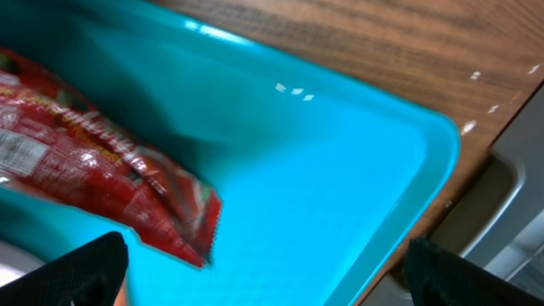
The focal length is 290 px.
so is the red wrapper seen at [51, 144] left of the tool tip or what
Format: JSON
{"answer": true}
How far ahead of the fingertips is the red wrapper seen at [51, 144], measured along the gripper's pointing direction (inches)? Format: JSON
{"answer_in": 0.9}
